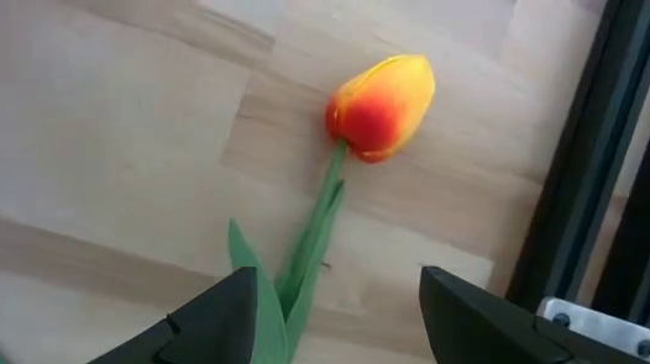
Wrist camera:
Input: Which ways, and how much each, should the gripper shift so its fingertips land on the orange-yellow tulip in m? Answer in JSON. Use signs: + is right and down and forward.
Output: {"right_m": 0.01, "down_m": -0.04, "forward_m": 0.06}
